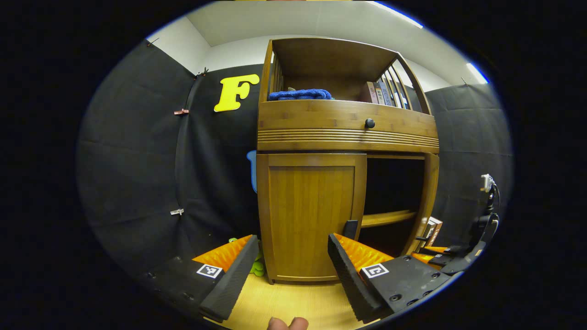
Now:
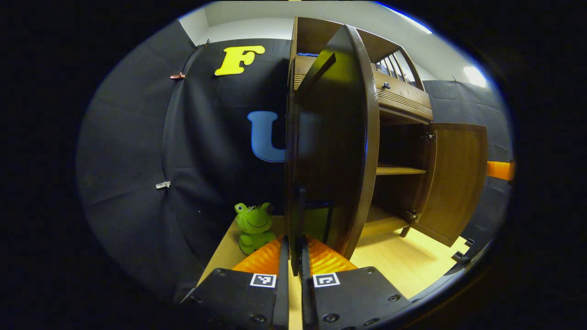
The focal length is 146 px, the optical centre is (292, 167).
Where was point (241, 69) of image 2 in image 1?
[237, 104]
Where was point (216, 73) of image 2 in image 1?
[215, 109]
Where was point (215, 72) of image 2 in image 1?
[214, 108]
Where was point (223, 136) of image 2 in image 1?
[226, 173]
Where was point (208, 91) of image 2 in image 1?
[210, 129]
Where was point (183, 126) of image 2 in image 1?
[192, 162]
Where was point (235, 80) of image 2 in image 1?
[233, 116]
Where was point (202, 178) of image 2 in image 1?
[211, 208]
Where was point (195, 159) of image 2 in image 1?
[204, 191]
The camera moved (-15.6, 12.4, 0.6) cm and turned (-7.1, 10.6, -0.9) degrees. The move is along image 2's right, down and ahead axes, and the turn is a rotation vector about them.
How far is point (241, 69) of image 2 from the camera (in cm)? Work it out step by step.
In image 1: (237, 104)
Lens distortion: too large to triangulate
Estimated depth ~ 63.4 cm
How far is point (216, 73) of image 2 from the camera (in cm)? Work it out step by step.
In image 1: (215, 109)
Lens distortion: too large to triangulate
Estimated depth ~ 60.6 cm
